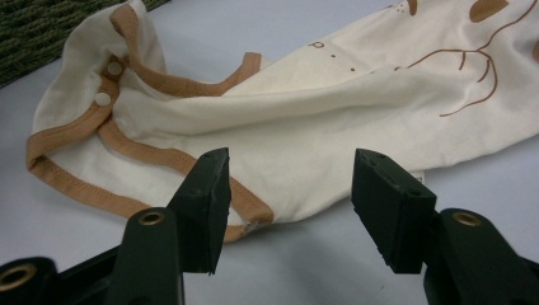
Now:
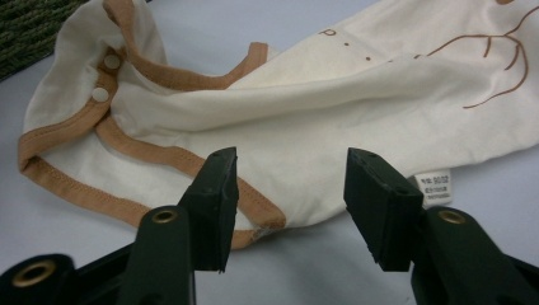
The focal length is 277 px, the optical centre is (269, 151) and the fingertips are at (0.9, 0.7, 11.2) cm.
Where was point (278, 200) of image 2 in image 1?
[267, 198]
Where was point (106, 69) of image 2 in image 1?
[108, 75]
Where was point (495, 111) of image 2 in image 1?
[467, 119]
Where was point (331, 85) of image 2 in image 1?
[318, 94]
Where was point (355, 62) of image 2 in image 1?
[340, 73]
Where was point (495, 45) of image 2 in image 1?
[468, 59]
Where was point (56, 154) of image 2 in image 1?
[61, 154]
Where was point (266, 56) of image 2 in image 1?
[259, 66]
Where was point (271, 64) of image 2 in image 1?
[263, 73]
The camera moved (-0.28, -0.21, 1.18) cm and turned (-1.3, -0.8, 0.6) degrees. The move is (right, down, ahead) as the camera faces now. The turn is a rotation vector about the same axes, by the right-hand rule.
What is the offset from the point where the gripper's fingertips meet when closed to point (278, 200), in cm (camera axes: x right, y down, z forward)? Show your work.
Match in image 1: (267, 198)
Lens distortion: small
With the camera's turn undone = (267, 198) rotated by (1.3, 0.8, -0.6) degrees = (271, 192)
Parallax in y = 192 − 200 = -8 px, too small to triangulate
Depth by eye ≈ 13.2 cm
Right of the camera = (x − centre x) × depth / focal length = (278 − 269) × 13.2 / 277 = 0.4 cm
Down from the camera = (y − centre y) × depth / focal length = (200 − 151) × 13.2 / 277 = 2.3 cm
From the fingertips = (right, down, depth) − fingertips = (0.4, 2.3, 13.2) − (0.9, 0.7, 11.2) = (-0.5, 1.6, 2.0) cm
Would closing now pinch that exact spot? no
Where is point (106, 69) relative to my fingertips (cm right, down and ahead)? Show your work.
Match in image 1: (108, 75)
Lens distortion: small
With the camera's turn undone = (108, 75) rotated by (1.3, 0.8, -0.6) degrees = (111, 71)
Parallax in x = 111 − 106 = 5 px, too small to triangulate
Depth by eye ≈ 17.4 cm
Right of the camera = (x − centre x) × depth / focal length = (106 − 269) × 17.4 / 277 = -10.2 cm
Down from the camera = (y − centre y) × depth / focal length = (69 − 151) × 17.4 / 277 = -5.2 cm
From the fingertips = (right, down, depth) − fingertips = (-10.2, -5.2, 17.4) − (0.9, 0.7, 11.2) = (-11.1, -5.9, 6.2) cm
Would closing now pinch that exact spot? no
